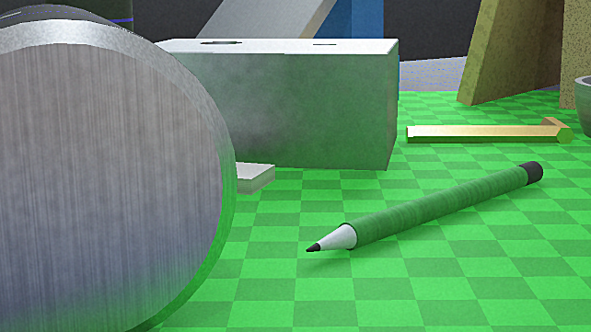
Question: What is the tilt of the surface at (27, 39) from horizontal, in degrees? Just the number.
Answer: 46

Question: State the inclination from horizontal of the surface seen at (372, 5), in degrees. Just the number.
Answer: 90

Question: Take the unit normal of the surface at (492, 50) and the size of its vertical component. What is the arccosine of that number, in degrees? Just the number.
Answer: 76

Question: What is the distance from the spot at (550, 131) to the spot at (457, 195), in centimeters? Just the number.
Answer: 12.4

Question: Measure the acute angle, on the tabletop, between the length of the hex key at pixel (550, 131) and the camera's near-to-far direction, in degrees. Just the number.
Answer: 87

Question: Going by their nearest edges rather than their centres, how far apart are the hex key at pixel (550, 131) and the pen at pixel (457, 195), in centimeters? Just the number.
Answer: 6.5

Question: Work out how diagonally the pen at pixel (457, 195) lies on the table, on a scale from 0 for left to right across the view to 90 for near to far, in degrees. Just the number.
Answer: 44

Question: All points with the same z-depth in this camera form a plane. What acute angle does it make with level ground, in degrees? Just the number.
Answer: 77

